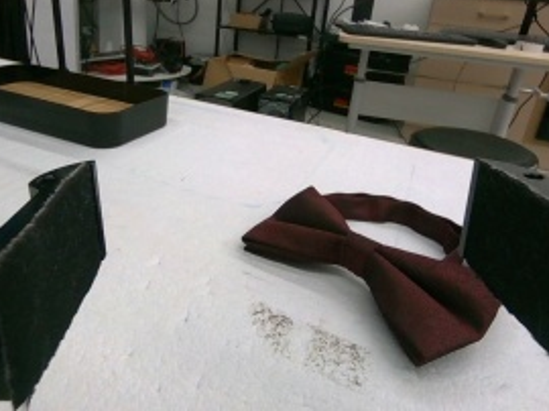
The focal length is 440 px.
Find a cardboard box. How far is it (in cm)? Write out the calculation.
Location: (273, 72)
Edges: (206, 72), (303, 69)
Size in pixels = sqrt((303 - 206)**2 + (72 - 69)**2) = 97 px
Real size ~ 61.7 cm
Distance from the camera = focal length * real size / size in pixels = 440 * 61.7 / 97 = 279.9 cm
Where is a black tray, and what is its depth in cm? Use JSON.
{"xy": [96, 129], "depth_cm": 34.8}
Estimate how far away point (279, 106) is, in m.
1.811
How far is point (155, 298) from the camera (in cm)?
19.6
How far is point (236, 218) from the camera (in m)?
0.266
